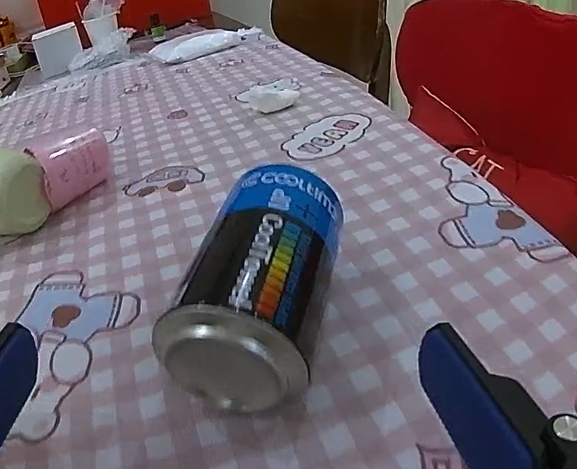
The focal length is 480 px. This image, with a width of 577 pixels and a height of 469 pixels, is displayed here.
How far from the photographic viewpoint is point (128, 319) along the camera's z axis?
256mm

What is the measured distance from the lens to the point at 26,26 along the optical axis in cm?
106.4

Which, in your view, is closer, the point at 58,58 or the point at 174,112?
the point at 174,112

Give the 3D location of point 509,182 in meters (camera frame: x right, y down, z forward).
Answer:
(0.244, -0.052, 0.486)

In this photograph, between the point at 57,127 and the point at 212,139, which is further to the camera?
the point at 57,127

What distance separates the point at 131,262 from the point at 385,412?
0.188m

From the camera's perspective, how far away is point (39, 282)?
288 mm

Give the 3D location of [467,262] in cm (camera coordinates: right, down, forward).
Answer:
(10.3, 1.7, 26.2)

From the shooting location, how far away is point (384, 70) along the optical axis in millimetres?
764

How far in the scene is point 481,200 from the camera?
0.304 meters

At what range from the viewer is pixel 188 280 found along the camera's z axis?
18.7 cm

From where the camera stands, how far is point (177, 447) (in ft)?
0.617

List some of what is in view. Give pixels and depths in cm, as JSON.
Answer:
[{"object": "red-covered chair", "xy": [540, 108], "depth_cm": 46.4}, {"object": "blue-and-black can", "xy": [260, 286], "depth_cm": 17.6}]

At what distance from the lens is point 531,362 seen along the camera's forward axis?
0.199 m

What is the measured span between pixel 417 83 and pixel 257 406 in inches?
22.20

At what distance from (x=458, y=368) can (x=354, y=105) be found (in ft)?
1.287

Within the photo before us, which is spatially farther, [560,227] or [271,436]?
[560,227]

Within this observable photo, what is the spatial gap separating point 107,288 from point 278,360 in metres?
0.155
